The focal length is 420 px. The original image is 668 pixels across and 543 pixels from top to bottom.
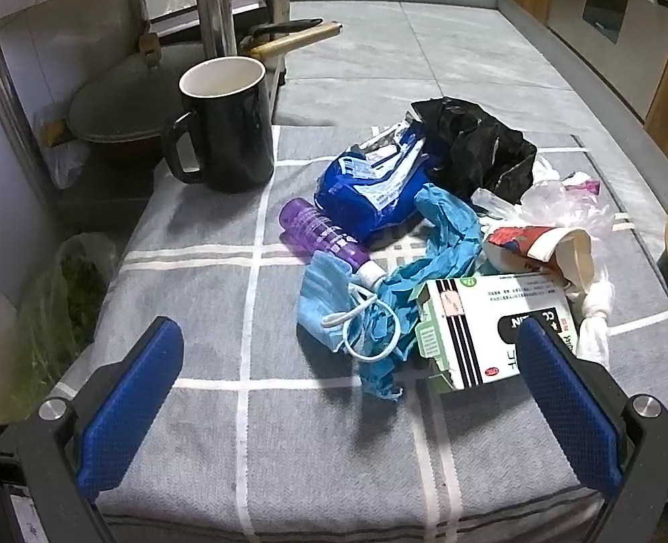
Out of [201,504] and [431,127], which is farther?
[431,127]

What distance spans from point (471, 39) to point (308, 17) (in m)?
0.61

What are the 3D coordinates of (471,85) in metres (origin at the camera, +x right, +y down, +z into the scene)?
(0.371, -0.492, 0.988)

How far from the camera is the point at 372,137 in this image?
0.45m

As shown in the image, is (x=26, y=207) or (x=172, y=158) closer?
(x=172, y=158)

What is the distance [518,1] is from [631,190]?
993 mm

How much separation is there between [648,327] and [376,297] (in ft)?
0.85

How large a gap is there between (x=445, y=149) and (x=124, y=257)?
32.1 cm

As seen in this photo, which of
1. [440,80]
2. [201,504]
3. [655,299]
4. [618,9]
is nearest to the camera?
[201,504]

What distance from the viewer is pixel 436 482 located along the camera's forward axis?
234mm

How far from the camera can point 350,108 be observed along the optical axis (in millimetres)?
913

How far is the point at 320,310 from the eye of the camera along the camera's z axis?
261 mm

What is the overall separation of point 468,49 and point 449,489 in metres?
1.30

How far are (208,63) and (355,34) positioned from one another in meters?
1.05

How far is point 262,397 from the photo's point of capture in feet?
0.90

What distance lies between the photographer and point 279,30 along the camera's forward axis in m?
0.72

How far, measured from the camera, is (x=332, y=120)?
2.897ft

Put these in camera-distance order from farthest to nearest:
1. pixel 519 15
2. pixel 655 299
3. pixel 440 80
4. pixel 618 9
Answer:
pixel 519 15 → pixel 440 80 → pixel 618 9 → pixel 655 299

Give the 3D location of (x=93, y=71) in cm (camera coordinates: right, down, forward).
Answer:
(-51.4, -39.8, 68.5)

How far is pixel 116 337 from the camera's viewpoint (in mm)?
298

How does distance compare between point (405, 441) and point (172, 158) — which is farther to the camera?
point (172, 158)

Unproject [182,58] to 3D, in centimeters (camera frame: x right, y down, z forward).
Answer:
(-27.4, -36.4, 62.3)

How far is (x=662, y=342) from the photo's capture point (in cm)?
27.4
